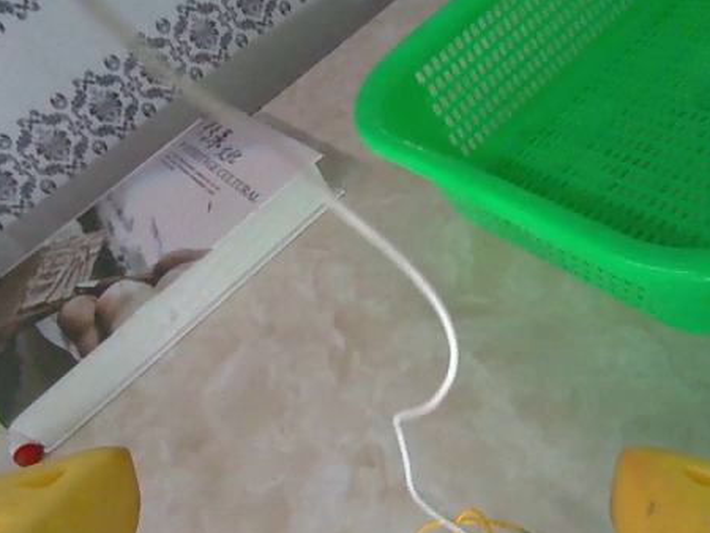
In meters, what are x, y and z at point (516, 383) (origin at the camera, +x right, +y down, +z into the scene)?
(0.082, 0.059, 0.312)

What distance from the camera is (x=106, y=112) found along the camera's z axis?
0.593m

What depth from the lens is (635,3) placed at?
443 millimetres

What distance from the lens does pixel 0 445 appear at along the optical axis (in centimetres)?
43.8

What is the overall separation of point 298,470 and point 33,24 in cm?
44.5

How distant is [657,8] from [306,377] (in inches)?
14.39

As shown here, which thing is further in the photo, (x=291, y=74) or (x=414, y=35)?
(x=291, y=74)

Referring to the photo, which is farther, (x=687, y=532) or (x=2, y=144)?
(x=2, y=144)

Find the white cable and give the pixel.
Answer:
(453, 350)

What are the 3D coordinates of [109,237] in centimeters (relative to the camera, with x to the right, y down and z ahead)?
(-19.0, -2.3, 48.5)

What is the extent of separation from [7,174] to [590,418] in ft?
1.745

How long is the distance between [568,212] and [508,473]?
12.5 cm

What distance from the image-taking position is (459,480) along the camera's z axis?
0.964 ft

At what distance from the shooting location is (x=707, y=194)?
329 millimetres

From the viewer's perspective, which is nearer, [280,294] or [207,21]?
[280,294]

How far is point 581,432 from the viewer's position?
0.284 m

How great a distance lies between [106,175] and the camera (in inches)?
24.31

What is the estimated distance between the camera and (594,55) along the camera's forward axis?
432mm
